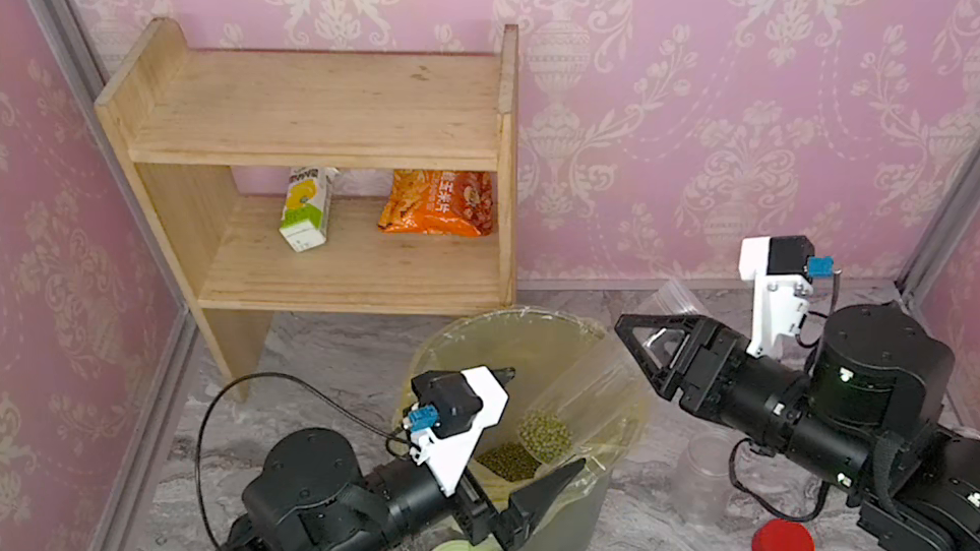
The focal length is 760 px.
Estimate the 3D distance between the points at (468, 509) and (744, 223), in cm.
81.6
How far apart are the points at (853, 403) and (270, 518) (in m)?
0.350
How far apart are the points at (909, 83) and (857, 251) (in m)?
0.301
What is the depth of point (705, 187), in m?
1.113
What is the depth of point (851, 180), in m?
1.106
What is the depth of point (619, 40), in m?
0.941
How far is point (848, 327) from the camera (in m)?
0.450
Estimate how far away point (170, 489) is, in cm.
100.4
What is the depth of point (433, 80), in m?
0.841
